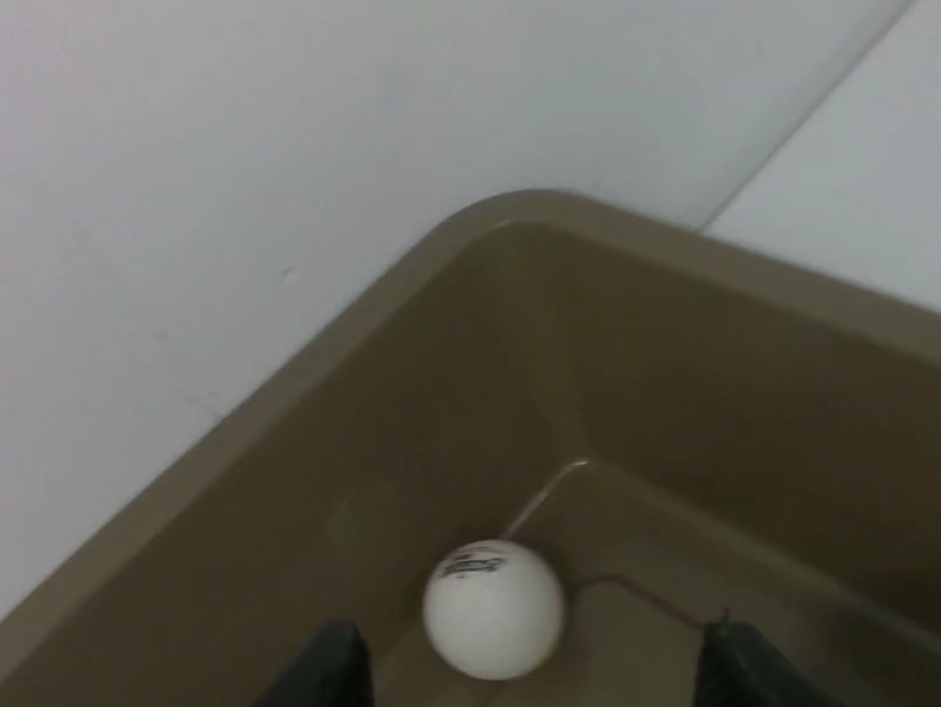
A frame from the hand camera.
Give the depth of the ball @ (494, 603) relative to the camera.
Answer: 288 millimeters
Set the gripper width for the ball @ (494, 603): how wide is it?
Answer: 41 millimeters
